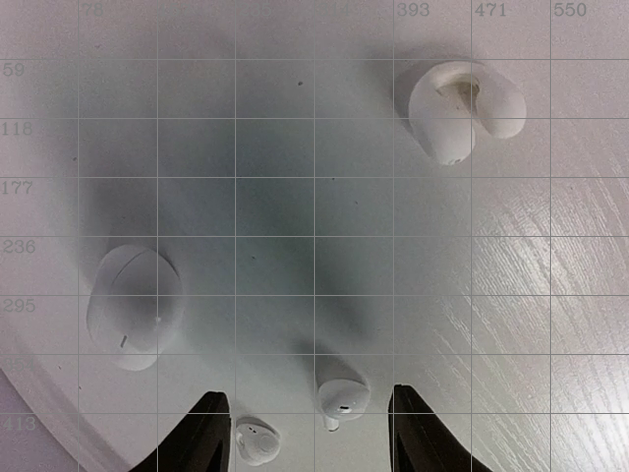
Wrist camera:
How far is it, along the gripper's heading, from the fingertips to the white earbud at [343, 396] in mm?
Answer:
about 15mm
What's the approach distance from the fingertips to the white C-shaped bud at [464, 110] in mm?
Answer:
about 12mm
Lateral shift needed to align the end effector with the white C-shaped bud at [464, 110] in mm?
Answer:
36mm right
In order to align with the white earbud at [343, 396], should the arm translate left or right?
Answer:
right
